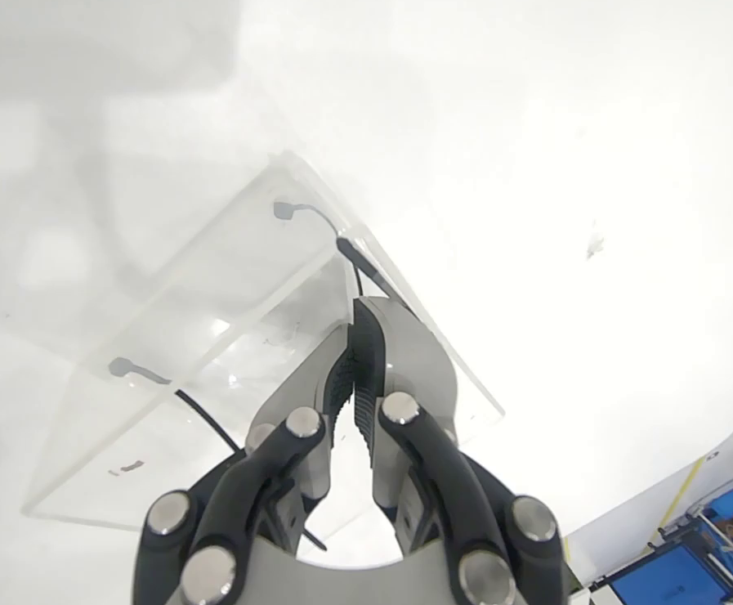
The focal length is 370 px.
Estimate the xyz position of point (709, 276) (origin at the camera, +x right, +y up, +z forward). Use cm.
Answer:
(18.3, 1.3, 20.4)

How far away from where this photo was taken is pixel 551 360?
197 millimetres

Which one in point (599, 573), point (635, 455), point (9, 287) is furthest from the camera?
point (599, 573)

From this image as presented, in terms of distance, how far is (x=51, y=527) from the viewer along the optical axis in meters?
0.14

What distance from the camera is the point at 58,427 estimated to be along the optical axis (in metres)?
0.11

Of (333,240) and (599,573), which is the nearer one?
(333,240)

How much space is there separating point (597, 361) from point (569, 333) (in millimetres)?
46

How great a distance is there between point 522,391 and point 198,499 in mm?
182

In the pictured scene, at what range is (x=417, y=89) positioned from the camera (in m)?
0.10

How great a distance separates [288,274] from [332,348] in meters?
0.03

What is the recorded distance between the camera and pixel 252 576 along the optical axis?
57mm

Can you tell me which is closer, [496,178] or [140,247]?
[140,247]

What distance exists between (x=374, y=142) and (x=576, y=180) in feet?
0.26

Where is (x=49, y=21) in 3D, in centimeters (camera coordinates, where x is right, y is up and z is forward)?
(-5.7, 5.0, 6.6)

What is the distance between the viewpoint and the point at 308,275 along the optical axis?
0.12 m

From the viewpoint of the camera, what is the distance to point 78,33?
0.07 metres

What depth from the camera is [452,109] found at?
103 millimetres

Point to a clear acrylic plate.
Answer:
(181, 324)
